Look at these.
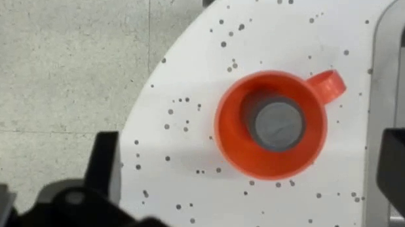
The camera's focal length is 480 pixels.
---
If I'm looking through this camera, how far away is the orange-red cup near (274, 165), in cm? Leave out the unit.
27.2
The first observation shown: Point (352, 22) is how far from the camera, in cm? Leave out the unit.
28.6
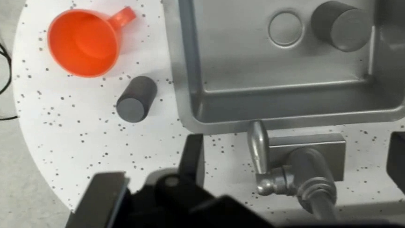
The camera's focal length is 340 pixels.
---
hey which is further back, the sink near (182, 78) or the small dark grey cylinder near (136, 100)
sink
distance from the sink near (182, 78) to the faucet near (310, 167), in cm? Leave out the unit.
15.1
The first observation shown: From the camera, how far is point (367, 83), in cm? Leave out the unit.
29.2
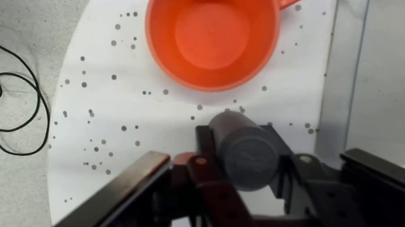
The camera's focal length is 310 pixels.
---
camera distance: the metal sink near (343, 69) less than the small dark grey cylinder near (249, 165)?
no
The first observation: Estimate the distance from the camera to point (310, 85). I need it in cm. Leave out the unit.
25.3
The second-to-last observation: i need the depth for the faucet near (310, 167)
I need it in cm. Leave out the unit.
31.6
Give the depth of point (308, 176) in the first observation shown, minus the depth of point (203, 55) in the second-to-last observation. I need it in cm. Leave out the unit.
-9.7
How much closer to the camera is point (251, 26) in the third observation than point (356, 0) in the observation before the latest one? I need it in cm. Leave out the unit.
19.5
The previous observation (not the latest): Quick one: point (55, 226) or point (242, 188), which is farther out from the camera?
point (55, 226)
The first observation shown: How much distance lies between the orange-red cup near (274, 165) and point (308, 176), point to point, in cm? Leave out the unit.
3.9
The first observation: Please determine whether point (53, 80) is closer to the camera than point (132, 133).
no
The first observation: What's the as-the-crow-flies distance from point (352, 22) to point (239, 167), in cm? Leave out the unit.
11.1
